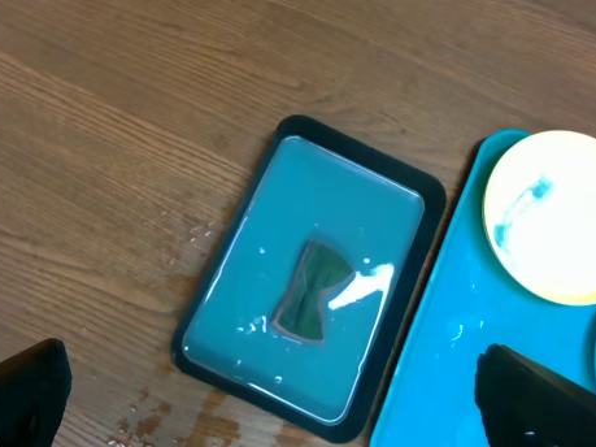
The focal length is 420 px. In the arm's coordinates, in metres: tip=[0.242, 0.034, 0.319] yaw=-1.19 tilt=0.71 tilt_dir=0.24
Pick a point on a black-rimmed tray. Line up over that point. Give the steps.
Black-rimmed tray: pixel (247, 304)
Spot straight below the gripper: (232, 329)
Error right in the picture ≈ 0.015 m
Error up in the picture ≈ 0.023 m
Picture right, in the arm's axes = (cos(yaw), sin(yaw)) = (cos(-1.19), sin(-1.19)) = (0.372, -0.928)
Picture up, in the arm's axes = (-sin(yaw), cos(yaw)) = (0.928, 0.372)
Move = error right · picture right + error up · picture up = 0.015 · (0.372, -0.928) + 0.023 · (0.928, 0.372) = (0.027, -0.005) m
Target = tip + move = (0.242, 0.034) + (0.027, -0.005) = (0.269, 0.029) m
Distance to move = √(0.027² + (-0.005)²) = 0.027 m
Already lined up (within 0.02 m)? 0.027 ≥ 0.02, so no
